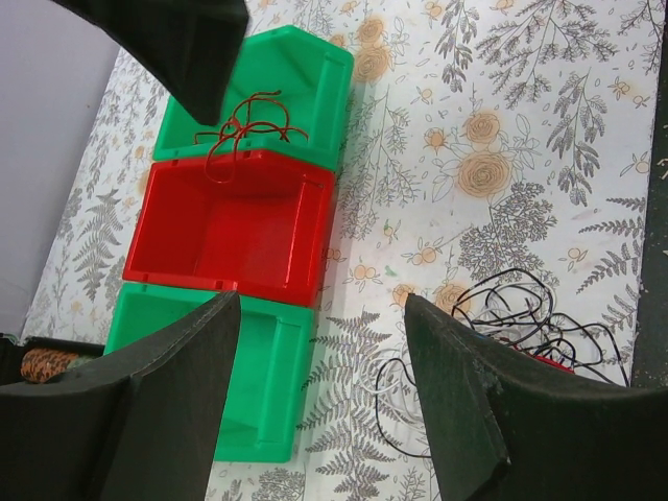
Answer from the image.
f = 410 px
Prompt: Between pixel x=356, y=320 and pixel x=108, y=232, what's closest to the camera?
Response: Pixel x=356, y=320 is in front.

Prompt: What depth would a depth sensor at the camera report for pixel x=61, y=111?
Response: Close to 60.4 centimeters.

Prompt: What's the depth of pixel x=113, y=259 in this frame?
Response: Depth: 52.6 centimeters.

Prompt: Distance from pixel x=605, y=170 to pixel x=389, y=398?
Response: approx 22.9 centimeters

